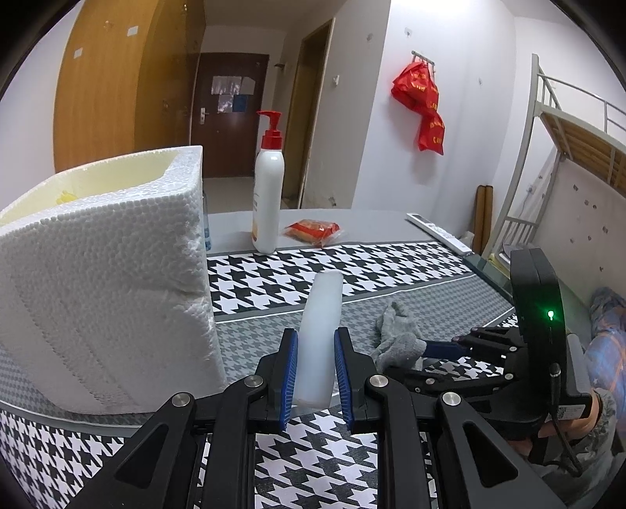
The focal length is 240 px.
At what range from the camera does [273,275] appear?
305 mm

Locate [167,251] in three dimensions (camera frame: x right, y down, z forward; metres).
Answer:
(-0.056, -0.008, 0.079)

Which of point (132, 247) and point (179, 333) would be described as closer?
point (132, 247)

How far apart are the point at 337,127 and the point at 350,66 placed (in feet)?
1.571

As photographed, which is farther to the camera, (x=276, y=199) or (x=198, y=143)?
(x=198, y=143)

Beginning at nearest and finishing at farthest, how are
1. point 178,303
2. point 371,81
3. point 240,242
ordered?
point 178,303, point 240,242, point 371,81

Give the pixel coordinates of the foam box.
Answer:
(105,282)

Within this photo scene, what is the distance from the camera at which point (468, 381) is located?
0.132 m

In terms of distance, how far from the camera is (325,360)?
0.115 m

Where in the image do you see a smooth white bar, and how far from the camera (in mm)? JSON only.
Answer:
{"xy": [319, 332], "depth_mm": 125}

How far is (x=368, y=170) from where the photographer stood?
1319mm

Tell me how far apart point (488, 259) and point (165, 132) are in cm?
255.3

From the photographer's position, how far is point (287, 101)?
230.7 centimetres

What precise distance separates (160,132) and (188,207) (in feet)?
6.318

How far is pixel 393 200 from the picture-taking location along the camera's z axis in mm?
1511

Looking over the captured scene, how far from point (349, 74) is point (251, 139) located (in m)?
2.420

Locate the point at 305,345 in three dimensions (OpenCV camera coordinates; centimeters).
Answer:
(-0.5, 3.8, 12.0)

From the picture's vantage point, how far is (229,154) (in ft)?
10.449

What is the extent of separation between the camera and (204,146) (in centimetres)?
295.2
